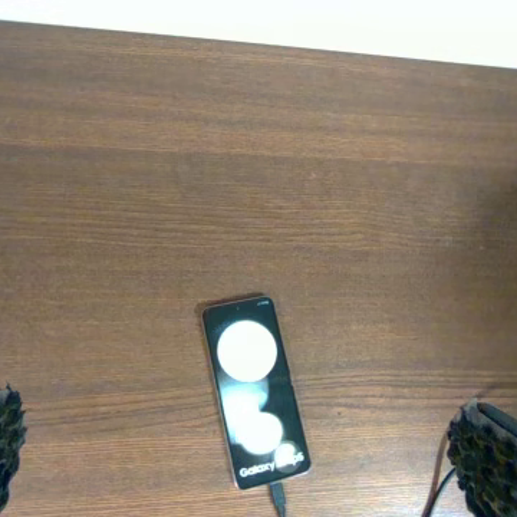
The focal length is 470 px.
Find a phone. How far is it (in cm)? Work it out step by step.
Position in the image: (267, 445)
Edges: (233, 301), (275, 480)
Size in the image = √((275 - 233)² + (480 - 301)²) = 184 px
Actual size ≈ 16.6 cm
Distance from the camera = focal length × actual size / size in the image = 470 × 16.6 / 184 = 42.4 cm
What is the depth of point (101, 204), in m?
0.46
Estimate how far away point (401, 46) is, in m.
0.57
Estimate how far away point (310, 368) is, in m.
0.46
